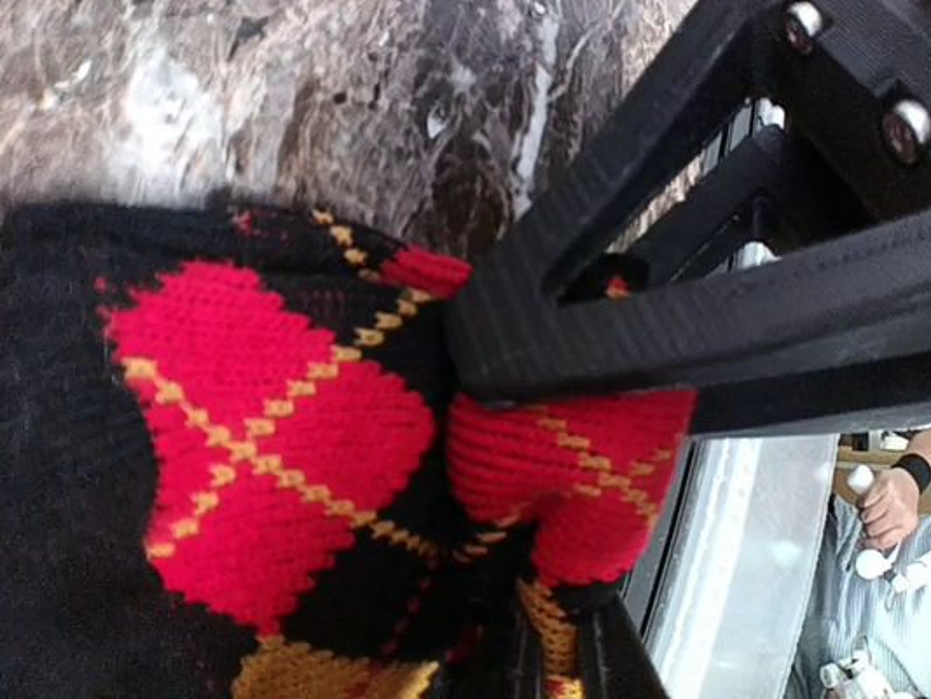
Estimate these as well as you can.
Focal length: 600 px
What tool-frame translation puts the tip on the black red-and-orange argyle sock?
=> Left: 3.3 cm; up: 3.9 cm; back: 1.9 cm.
